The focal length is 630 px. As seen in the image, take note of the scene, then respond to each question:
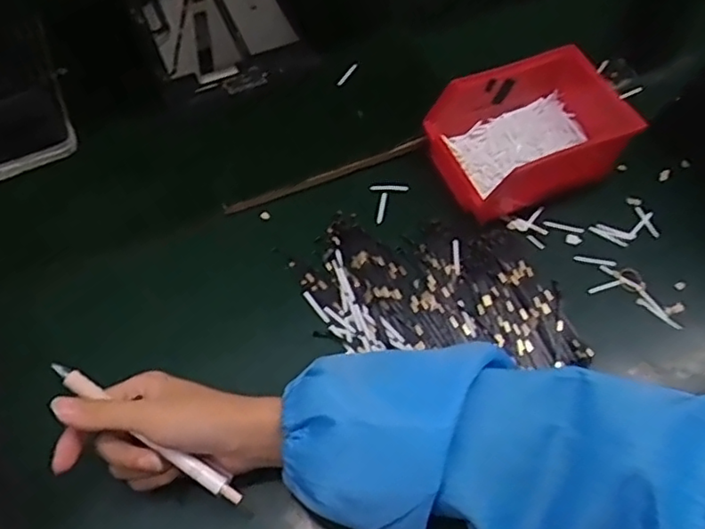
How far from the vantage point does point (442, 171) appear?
538mm

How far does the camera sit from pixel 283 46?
2.057 ft

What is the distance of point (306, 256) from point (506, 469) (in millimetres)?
237

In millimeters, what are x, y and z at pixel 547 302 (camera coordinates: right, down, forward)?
(151, 29, 489)

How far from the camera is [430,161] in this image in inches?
21.44

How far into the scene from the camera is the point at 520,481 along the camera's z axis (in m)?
0.36

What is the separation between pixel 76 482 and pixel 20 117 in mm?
313

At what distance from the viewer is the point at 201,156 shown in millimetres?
551

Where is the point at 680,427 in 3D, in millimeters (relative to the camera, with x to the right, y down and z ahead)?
(174, 86, 335)

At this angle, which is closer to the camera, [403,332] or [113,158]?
[403,332]

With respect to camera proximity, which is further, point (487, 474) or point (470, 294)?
point (470, 294)

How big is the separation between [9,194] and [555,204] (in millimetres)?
475

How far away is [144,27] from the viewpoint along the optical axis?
0.66 m

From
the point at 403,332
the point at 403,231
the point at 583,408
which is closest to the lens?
the point at 583,408

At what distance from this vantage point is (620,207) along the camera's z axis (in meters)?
0.54

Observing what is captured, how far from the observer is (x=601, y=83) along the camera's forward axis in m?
0.52

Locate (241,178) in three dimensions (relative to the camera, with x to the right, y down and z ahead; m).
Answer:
(-0.097, -0.075, 0.553)

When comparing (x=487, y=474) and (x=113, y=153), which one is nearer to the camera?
(x=487, y=474)

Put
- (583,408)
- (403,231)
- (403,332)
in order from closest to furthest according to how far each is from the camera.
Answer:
(583,408), (403,332), (403,231)

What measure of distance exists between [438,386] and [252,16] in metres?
0.46

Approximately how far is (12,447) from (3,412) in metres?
0.03

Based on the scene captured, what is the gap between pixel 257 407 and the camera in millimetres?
393

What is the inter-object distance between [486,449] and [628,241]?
25.5 centimetres
